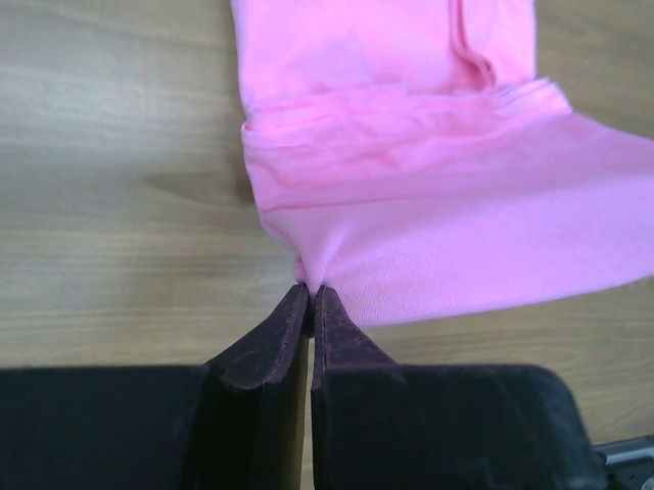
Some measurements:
Going by depth from the camera, is point (444, 158) the nearer one relative to point (416, 357)?
Yes.
depth of point (193, 460)
[inches] Digits only.
1.4
How far off is point (416, 381) from whoever took this picture in inches? Digits only.
1.3
What's the distance from my viewpoint to point (65, 334) in inches? Digits only.
9.3
What is the depth value of point (457, 327) in inches? Digits only.
13.4
Work out how far point (99, 244) is from the camera's viewpoint. [inches] Digits only.
9.2
what's the real distance point (99, 244) to point (65, 334)
[inches] Digits only.
2.3
Estimate the true distance between point (444, 158) and point (457, 327). [inches] Digits only.
6.0
